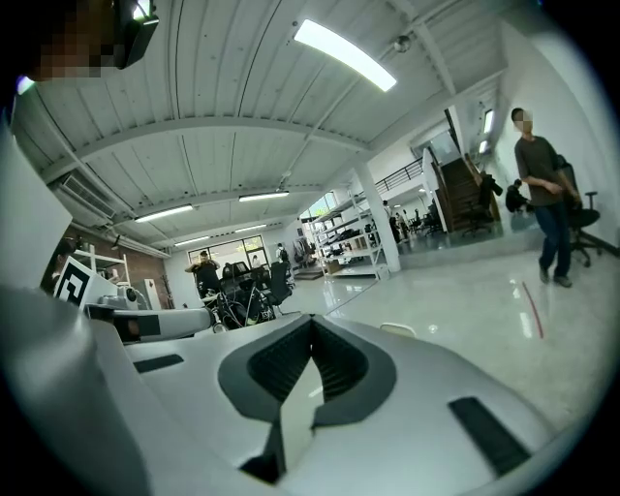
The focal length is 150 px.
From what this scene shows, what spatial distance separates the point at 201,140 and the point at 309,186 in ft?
9.910

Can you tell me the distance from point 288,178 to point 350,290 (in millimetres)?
2969

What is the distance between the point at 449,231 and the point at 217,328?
5256 mm

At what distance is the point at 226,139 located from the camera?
1639 millimetres

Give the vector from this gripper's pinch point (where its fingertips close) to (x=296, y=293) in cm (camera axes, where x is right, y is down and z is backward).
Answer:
(-48.3, 123.7, -389.1)

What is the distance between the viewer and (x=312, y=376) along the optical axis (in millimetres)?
1000

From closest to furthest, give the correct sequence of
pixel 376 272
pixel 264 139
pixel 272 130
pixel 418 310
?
1. pixel 418 310
2. pixel 272 130
3. pixel 264 139
4. pixel 376 272

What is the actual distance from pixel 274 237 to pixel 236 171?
9.711 ft

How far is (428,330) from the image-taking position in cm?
101.3

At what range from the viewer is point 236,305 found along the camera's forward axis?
1.476m

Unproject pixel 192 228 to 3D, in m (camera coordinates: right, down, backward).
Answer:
(-3.897, -0.608, -3.878)

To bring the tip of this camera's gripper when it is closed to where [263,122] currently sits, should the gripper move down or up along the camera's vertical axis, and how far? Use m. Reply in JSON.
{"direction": "up", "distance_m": 1.683}

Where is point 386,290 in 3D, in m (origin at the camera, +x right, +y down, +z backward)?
(1.198, 0.720, -2.265)

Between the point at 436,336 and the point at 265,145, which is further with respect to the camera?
the point at 265,145

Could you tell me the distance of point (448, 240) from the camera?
257.9 cm

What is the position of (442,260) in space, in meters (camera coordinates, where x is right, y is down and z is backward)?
(2.374, 0.241, -2.218)

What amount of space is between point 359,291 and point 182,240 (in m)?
5.587

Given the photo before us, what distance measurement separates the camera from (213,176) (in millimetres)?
2280

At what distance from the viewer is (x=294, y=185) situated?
12.634ft

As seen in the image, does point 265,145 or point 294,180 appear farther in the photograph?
point 294,180

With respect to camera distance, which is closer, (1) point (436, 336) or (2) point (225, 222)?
(1) point (436, 336)

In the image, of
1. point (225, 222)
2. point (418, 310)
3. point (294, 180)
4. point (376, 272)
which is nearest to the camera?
point (418, 310)

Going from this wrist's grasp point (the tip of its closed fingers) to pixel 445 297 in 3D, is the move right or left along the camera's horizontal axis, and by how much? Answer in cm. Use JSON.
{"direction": "right", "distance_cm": 154.5}

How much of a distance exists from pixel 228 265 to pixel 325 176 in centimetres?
338.0

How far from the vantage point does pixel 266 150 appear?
2.189 metres

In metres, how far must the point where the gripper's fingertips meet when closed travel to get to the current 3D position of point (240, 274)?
1.918

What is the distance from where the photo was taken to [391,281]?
2533 mm
